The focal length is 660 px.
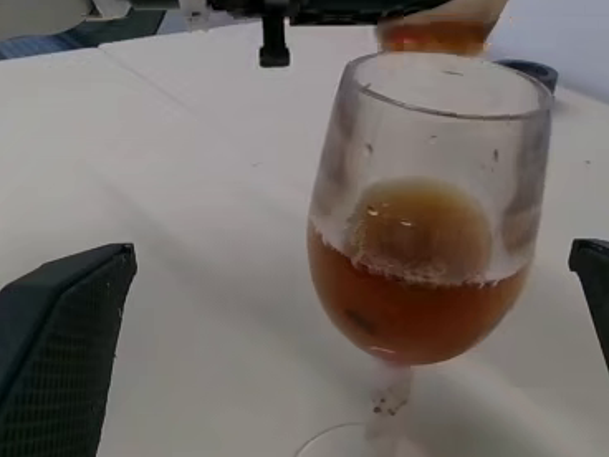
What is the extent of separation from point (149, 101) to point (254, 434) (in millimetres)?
410

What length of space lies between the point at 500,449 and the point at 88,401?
9.99 inches

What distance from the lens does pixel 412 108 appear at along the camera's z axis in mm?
171

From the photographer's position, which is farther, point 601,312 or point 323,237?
point 323,237

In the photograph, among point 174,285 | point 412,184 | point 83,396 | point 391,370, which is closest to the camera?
point 83,396

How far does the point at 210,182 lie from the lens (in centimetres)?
48.5

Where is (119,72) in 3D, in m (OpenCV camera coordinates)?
(-0.197, -0.167, 0.684)

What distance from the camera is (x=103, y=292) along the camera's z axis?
0.088 meters

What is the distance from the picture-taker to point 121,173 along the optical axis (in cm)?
48.9

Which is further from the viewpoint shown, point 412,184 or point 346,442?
point 346,442

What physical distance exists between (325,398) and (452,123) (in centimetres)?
18.1

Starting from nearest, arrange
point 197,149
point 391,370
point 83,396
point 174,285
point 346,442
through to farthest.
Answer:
point 83,396
point 391,370
point 346,442
point 174,285
point 197,149

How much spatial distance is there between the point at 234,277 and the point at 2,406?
326 mm

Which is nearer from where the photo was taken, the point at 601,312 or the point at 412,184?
the point at 601,312

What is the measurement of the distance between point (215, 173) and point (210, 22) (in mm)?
245

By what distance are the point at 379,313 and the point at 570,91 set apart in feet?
2.013

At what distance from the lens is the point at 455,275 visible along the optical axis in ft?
0.622

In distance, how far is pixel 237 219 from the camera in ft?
1.454

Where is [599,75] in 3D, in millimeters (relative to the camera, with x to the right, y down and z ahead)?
(323, -168, 711)

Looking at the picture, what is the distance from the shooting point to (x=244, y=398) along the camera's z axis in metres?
0.309

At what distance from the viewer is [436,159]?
0.175m

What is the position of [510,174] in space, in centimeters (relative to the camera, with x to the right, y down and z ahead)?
(5.8, -1.5, 18.4)

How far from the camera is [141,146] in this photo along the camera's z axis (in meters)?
0.529
